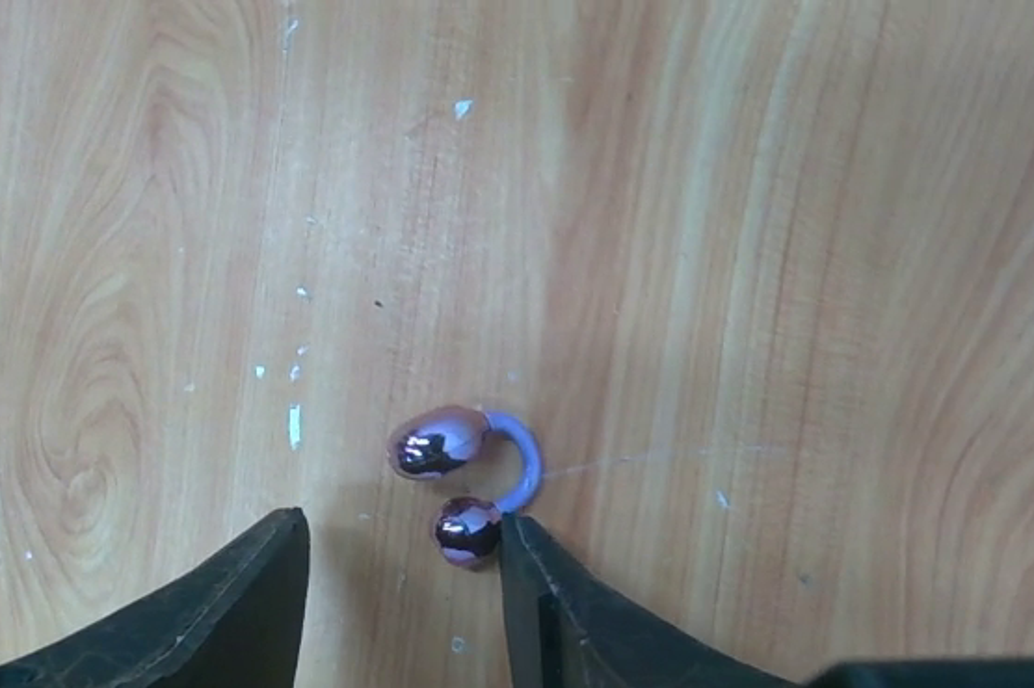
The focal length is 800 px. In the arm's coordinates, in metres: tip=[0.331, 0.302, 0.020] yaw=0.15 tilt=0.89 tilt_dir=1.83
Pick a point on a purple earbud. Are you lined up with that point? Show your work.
Purple earbud: pixel (436, 441)
Where the gripper would land if it went straight down: (411, 533)
Offset right in the image ≈ 0.007 m
Offset up in the image ≈ 0.018 m
Image right, in the arm's axes = (cos(yaw), sin(yaw)) = (cos(0.15), sin(0.15)) = (0.989, 0.149)
Image up, in the arm's axes = (-sin(yaw), cos(yaw)) = (-0.149, 0.989)
Move = offset right · image right + offset up · image up = 0.007 · (0.989, 0.149) + 0.018 · (-0.149, 0.989) = (0.004, 0.019) m
Goal = tip + move = (0.331, 0.302) + (0.004, 0.019) = (0.335, 0.321) m
Length of the move = √(0.004² + 0.019²) = 0.019 m
Lined up (within 0.02 m)? 0.019 < 0.02, so yes
